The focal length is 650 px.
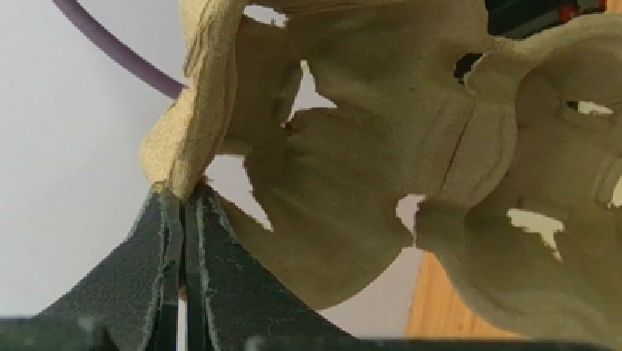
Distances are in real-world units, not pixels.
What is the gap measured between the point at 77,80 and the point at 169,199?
630 millimetres

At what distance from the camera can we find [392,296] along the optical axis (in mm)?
891

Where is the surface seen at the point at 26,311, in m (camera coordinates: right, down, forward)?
(-0.310, 0.150, 0.680)

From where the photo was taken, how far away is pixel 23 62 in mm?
675

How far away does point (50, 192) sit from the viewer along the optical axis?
690 millimetres

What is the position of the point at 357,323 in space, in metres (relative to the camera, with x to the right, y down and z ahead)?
(0.053, 0.185, 0.865)

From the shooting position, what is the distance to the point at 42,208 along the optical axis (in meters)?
0.686

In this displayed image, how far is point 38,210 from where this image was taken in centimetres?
68.4

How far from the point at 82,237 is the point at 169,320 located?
2.217 feet

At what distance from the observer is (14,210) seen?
0.673 m

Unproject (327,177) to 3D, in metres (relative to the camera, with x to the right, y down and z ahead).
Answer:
(0.004, 0.000, 0.183)

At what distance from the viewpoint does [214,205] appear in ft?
0.419

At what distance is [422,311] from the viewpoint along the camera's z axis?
0.879 m

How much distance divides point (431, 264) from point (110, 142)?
1.447 feet

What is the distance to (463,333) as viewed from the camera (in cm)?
80.1

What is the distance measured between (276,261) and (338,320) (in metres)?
0.705
